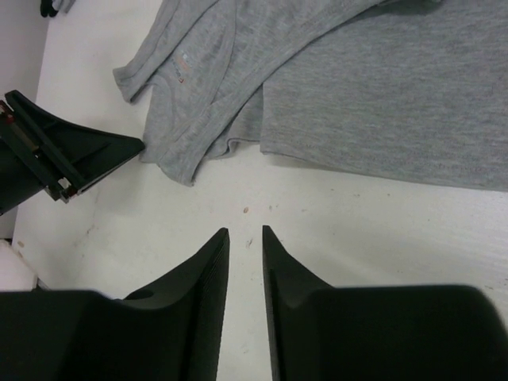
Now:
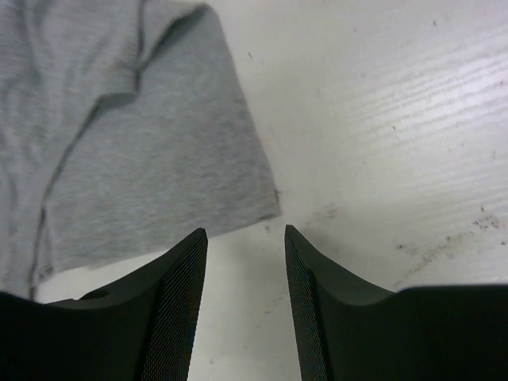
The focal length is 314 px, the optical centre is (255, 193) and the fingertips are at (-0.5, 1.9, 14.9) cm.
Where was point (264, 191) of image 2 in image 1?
out of view
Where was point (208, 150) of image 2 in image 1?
[506, 96]
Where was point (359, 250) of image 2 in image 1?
out of view
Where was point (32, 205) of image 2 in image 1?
[249, 81]
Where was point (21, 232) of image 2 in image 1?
[224, 102]
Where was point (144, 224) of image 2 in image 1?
[374, 144]
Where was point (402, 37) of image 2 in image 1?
out of view
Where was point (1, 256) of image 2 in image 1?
[195, 117]
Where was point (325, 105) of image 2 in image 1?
out of view
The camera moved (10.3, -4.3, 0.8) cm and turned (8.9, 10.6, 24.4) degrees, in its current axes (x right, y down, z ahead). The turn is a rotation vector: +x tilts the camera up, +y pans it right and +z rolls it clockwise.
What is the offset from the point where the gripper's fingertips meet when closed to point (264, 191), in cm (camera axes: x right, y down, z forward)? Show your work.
In image 1: out of view, so can't triangulate
Depth by eye ≈ 17.3 cm
Right of the camera = (x - centre x) · depth / focal length = (264 - 255) · 17.3 / 314 = 0.5 cm
Down from the camera = (y - centre y) · depth / focal length = (191 - 193) · 17.3 / 314 = -0.1 cm
Offset = (right, down, depth) - fingertips = (0.5, -0.1, 17.3) - (-0.5, 1.9, 14.9) = (1.0, -2.0, 2.4) cm
Would closing now pinch that exact spot? no
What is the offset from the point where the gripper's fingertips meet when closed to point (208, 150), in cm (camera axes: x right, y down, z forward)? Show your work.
In image 1: (506, 96)
Lens distortion: small
Without the rotation = (506, 96) rotated by (-8.9, -10.6, -24.4) degrees = (372, 84)
Parallax in x = 372 - 208 = 164 px
Pixels from centre = 372 - 255 = 117 px
Depth = (focal length · move right - pixels from centre · move ahead) / parallax = (314 · 10.3 - 117 · 0.8) / 164 = (3234.2 - 93.6) / 164 = 3140.6 / 164 = 19.1 cm
Right of the camera = (x - centre x) · depth / focal length = (208 - 255) · 19.1 / 314 = -2.9 cm
Down from the camera = (y - centre y) · depth / focal length = (150 - 193) · 19.1 / 314 = -2.6 cm
Offset = (right, down, depth) - fingertips = (-2.9, -2.6, 19.1) - (-0.5, 1.9, 14.9) = (-2.4, -4.5, 4.2) cm
Would closing now pinch that exact spot? no
